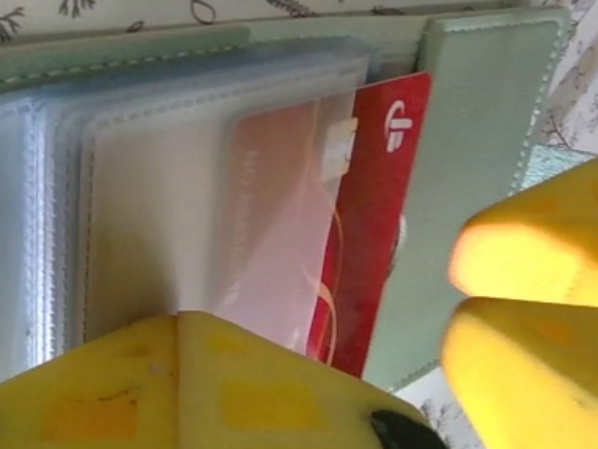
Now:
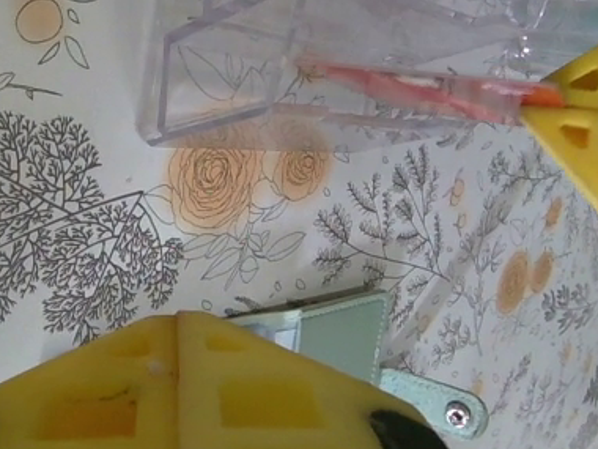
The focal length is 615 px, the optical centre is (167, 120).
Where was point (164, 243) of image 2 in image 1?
out of view
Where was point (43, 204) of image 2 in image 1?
out of view
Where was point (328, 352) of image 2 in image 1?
[449, 104]
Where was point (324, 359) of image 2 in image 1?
[443, 118]
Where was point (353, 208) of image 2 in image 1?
out of view
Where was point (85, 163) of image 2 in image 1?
out of view
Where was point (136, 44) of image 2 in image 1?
out of view
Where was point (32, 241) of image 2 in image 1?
out of view
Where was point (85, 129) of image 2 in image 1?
out of view
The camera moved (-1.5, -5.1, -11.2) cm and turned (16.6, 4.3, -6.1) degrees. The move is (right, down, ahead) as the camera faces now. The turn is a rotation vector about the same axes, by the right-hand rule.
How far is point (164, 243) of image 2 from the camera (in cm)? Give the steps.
Match in image 1: out of view, so can't triangulate
Depth: about 19.1 cm
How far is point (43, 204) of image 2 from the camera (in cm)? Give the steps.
Match in image 1: out of view, so can't triangulate
Depth: about 16.3 cm
